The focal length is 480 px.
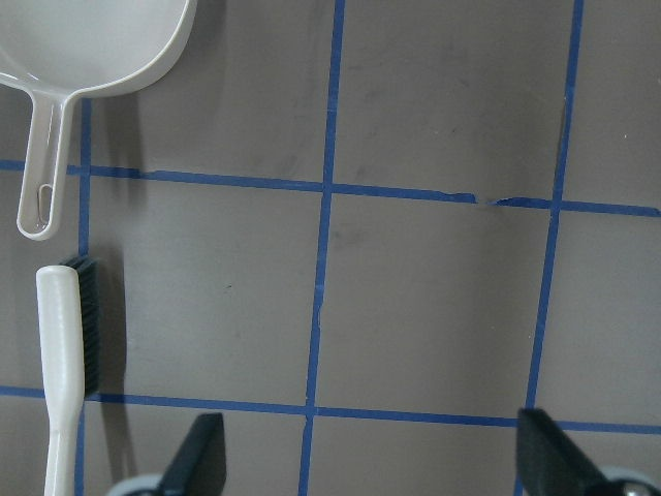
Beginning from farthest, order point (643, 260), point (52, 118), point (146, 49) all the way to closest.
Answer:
point (643, 260) > point (146, 49) > point (52, 118)

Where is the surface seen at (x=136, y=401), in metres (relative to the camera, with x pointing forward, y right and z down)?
(0.507, -0.213, 0.167)

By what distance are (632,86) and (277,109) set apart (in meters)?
0.36

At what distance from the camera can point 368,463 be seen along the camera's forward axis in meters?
0.52

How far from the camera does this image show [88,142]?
1.565 ft

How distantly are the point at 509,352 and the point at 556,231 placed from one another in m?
0.14

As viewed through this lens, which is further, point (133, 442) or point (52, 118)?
point (133, 442)

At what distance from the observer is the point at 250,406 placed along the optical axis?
1.674 feet

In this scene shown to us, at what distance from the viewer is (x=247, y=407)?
0.51 meters

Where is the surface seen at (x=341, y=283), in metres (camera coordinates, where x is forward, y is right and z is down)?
(0.497, 0.005, 0.040)

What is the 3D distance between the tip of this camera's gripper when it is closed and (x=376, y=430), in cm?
38.4

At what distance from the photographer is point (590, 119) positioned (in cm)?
48.2

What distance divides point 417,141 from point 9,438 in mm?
536

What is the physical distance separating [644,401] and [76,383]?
0.59 meters

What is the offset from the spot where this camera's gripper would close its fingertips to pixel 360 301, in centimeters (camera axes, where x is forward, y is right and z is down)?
(33.9, 1.5, -0.1)

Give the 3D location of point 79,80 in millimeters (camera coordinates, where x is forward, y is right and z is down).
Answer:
(467, -253, -162)

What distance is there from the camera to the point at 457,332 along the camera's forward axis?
505 millimetres

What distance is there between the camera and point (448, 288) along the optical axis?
49.9 centimetres

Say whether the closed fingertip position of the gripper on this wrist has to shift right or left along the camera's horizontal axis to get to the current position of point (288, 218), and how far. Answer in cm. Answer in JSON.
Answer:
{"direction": "left", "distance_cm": 6.0}

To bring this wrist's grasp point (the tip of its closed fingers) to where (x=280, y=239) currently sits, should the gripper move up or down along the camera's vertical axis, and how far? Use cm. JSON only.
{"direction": "up", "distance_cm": 6.6}

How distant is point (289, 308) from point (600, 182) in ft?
1.14

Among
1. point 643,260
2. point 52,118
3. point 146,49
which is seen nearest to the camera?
point 52,118

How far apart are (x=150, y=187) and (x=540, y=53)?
1.356 ft

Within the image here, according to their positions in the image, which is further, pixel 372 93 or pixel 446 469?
pixel 446 469

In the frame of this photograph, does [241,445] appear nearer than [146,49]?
No

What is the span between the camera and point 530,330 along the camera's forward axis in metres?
0.51

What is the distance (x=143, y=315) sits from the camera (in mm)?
497
